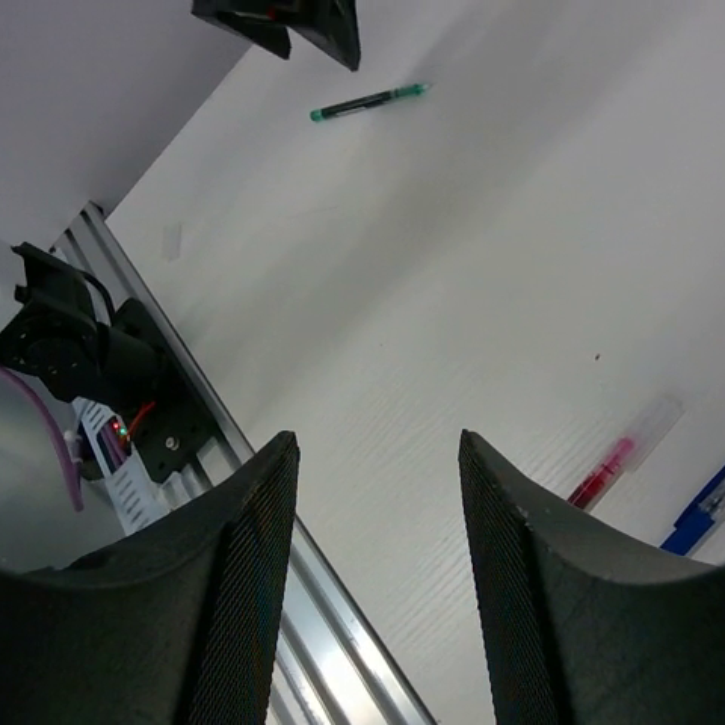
Would you say the green pen at <408, 91> sits to the left of the gripper? Return a boolean. false
do the fingertips undershoot the green pen at <408, 91> when the gripper goes 100 cm forward? Return a boolean. false
